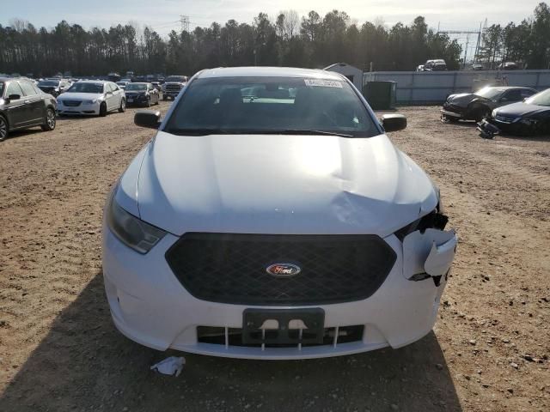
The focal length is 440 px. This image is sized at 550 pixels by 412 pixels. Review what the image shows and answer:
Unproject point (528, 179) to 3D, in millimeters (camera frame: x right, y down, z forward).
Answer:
(4273, -443, 7379)

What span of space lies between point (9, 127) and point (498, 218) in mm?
11246

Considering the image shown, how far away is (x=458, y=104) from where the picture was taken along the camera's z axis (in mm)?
16609

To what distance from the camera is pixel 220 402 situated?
224 centimetres

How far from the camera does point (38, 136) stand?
1212 cm

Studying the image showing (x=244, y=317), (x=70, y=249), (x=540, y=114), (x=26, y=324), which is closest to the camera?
(x=244, y=317)

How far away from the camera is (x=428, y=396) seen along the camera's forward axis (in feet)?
7.62

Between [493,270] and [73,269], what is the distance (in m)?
3.63

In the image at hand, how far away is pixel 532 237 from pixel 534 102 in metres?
11.3

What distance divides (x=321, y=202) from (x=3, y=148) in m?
10.0

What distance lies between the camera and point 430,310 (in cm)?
230

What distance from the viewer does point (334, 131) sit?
3270 millimetres

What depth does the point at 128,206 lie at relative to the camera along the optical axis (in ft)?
7.48

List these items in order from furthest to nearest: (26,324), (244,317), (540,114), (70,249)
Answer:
1. (540,114)
2. (70,249)
3. (26,324)
4. (244,317)

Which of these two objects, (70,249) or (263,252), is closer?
(263,252)

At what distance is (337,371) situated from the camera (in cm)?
248

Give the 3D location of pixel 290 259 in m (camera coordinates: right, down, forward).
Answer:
(0.07, 0.25, 2.05)

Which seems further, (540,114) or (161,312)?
(540,114)

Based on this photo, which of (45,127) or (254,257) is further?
(45,127)

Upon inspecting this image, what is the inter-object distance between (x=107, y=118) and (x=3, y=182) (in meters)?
11.9

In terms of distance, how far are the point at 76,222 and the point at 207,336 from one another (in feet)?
11.0

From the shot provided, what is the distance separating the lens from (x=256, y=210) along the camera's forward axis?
209 cm

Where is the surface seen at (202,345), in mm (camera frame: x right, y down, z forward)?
(-354, 682, 2133)
